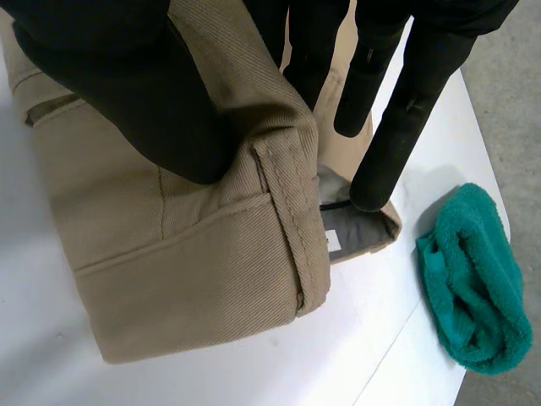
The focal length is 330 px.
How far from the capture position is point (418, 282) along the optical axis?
1.182 ft

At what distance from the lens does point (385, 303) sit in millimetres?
312

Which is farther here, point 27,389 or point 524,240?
point 524,240

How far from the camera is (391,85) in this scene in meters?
0.396

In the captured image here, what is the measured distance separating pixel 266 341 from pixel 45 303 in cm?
12.9

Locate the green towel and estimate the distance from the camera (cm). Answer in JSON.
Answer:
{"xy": [472, 297], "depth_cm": 34.1}

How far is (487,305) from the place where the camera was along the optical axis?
33.6 cm

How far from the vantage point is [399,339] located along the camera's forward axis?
317 mm

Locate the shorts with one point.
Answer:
[185, 254]

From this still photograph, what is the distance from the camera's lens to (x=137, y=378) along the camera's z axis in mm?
161

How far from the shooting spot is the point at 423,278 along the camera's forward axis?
14.31 inches

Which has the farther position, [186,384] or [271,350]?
[271,350]

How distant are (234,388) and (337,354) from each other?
98mm

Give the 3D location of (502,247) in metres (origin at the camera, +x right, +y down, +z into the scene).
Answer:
(0.282, 0.057, 0.395)

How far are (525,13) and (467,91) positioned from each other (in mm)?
138

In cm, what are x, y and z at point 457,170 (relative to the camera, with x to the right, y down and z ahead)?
(28.9, -4.5, 50.3)

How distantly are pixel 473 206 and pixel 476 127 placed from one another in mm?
315

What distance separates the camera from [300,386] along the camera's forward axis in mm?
227

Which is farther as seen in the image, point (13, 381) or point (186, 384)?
point (186, 384)
